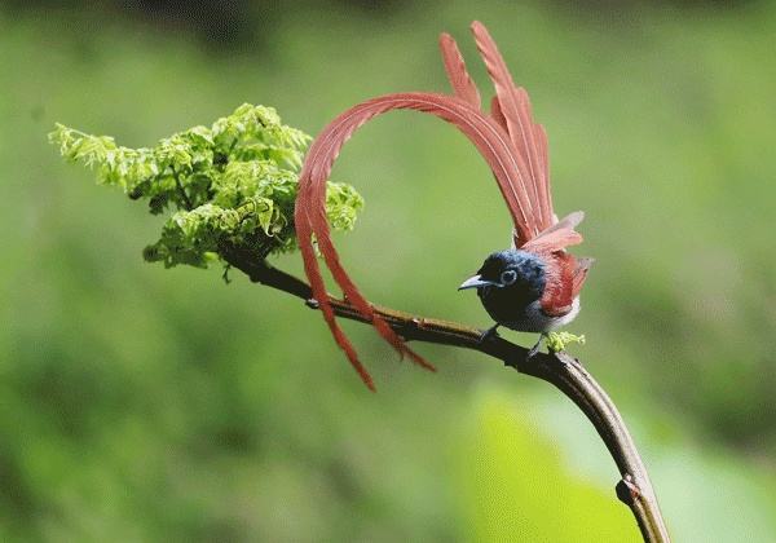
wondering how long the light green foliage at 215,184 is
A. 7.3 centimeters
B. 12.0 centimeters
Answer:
B
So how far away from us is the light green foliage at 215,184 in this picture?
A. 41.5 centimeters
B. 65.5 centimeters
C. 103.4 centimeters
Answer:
B
